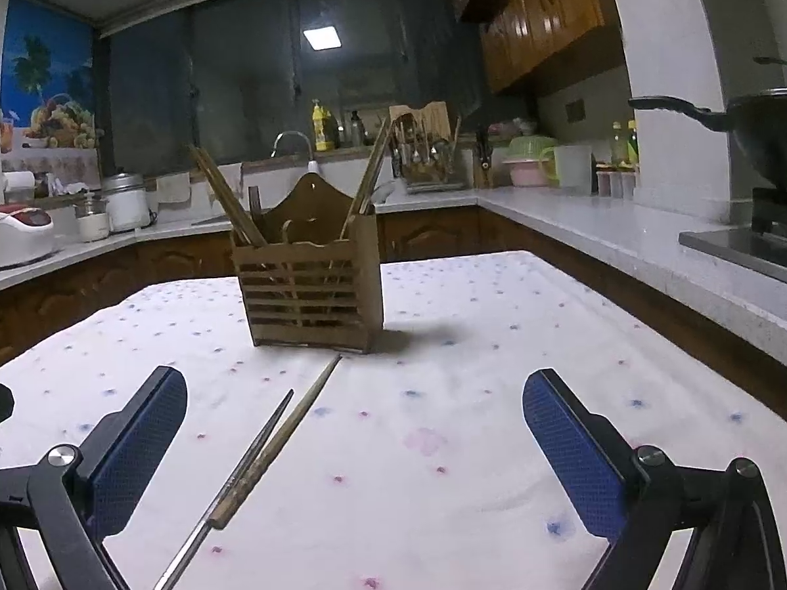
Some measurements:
Of the thinner metal chopstick and the slatted wooden utensil holder, the shallower in depth is the thinner metal chopstick.
The physical width of the slatted wooden utensil holder comes out to 158 mm.
